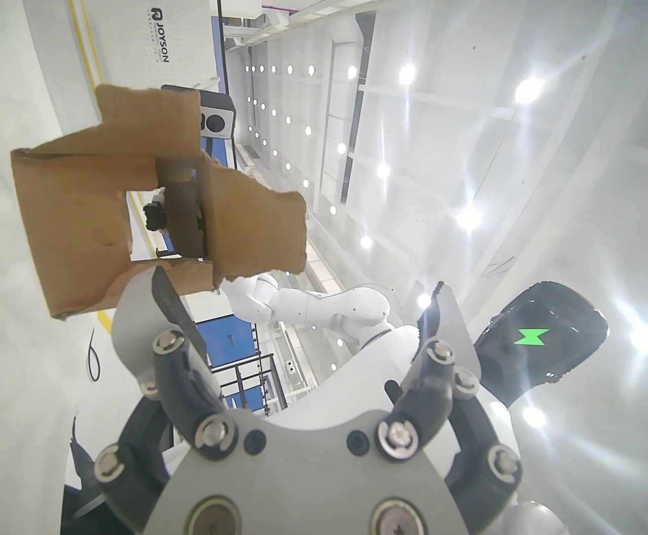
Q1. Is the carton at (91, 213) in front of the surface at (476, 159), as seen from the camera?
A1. Yes.

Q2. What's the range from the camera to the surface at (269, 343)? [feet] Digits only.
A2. 18.7

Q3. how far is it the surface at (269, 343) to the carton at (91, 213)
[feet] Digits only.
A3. 19.4

